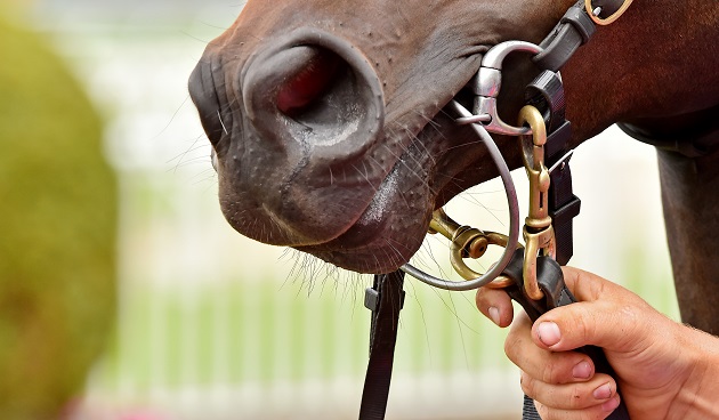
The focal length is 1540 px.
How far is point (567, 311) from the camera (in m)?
0.84
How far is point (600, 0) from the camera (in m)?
0.86
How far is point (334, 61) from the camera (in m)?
0.79
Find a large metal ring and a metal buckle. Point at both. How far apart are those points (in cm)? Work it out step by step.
Large metal ring: at (511, 221), depth ≈ 80.5 cm
Metal buckle: at (538, 201), depth ≈ 83.1 cm
Offset across the image ≈ 2.0 cm
Depth offset = 83.1 − 80.5 = 2.6 cm
Straight-line distance = √(offset across the image² + depth offset²) = √(2.0² + 2.6²) = 3.3 cm
